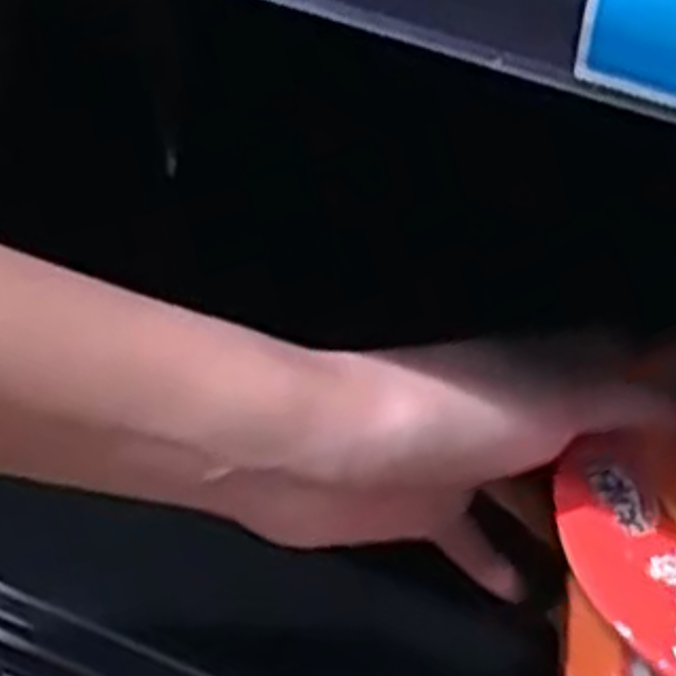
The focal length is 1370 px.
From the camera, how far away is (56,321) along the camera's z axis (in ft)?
1.017

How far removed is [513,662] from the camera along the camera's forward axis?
17.36 inches

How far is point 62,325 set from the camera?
0.310 meters

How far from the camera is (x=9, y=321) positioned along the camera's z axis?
1.013ft

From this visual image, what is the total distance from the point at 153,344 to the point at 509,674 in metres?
0.195

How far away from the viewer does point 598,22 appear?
0.704 ft

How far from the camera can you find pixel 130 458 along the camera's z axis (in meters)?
0.322

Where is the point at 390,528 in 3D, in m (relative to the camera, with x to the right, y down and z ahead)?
(0.014, 0.051, 0.365)

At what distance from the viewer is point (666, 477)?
0.359 meters

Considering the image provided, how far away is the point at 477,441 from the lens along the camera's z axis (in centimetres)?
32.7

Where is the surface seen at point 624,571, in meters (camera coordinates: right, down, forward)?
(0.071, 0.058, 0.333)

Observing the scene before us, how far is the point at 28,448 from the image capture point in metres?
0.319

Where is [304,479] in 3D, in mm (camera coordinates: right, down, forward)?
(-8, 34, 324)
